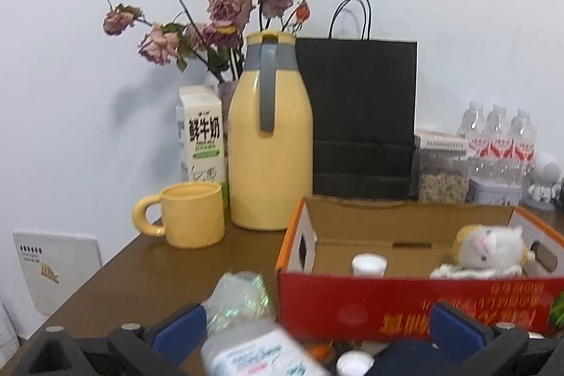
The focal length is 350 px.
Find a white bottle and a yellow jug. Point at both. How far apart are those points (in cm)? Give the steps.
White bottle: at (251, 361), depth ≈ 21.8 cm
Yellow jug: at (269, 126), depth ≈ 48.8 cm
Offset across the image ≈ 22.9 cm
Depth offset = 48.8 - 21.8 = 27.0 cm
Straight-line distance = √(offset across the image² + depth offset²) = √(22.9² + 27.0²) = 35.4 cm
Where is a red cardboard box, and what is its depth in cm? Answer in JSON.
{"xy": [326, 302], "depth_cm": 28.0}
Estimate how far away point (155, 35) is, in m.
0.480
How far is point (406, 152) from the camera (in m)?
0.645
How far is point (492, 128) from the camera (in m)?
0.717
